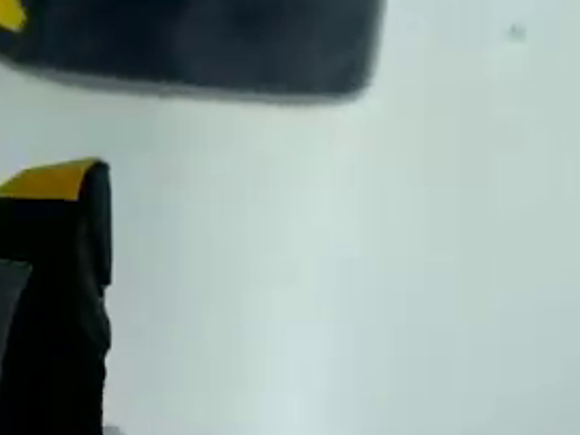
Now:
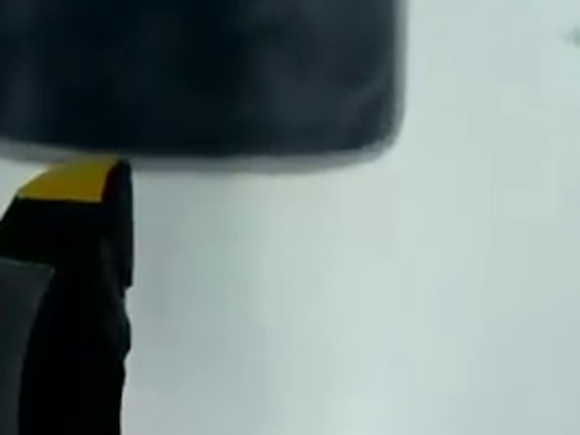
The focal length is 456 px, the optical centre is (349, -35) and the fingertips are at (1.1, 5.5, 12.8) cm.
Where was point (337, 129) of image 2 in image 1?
[315, 82]
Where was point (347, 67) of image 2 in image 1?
[332, 37]
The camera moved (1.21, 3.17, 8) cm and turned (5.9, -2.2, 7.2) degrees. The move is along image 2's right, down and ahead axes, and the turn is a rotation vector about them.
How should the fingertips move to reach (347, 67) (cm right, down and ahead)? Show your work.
Same point in image 1: (332, 37)
Lens distortion: small
With the camera's turn undone = (332, 37) rotated by (-5.9, 2.2, -7.2) degrees = (362, 86)
Shift in y = 86 - 67 = 19 px
Pixels from centre = 86 - (-35) = 121 px
Depth = (focal length * move down - pixels from centre * move ahead) / shift = (456 * 3.17 - 121 * 8) / 19 = (1445.52 - 968) / 19 = 477.52 / 19 = 25.1 cm
Right of the camera = (x - centre x) * depth / focal length = (347 - 349) * 25.1 / 456 = -0.1 cm
Down from the camera = (y - centre y) * depth / focal length = (67 - (-35)) * 25.1 / 456 = 5.6 cm
From the fingertips = (right, down, depth) - fingertips = (-0.1, 5.6, 25.1) - (1.1, 5.5, 12.8) = (-1.2, 0.1, 12.3) cm
Between the fingers? no
